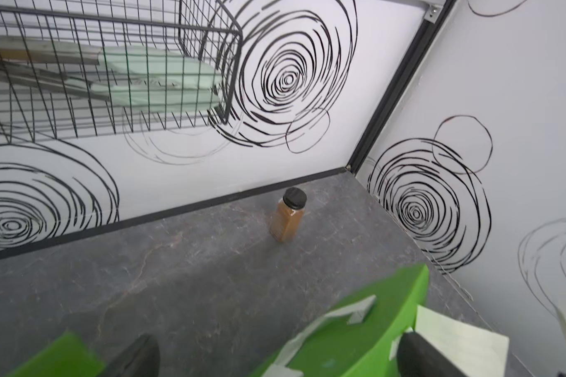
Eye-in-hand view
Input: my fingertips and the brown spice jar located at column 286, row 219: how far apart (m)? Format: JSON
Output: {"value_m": 0.427}
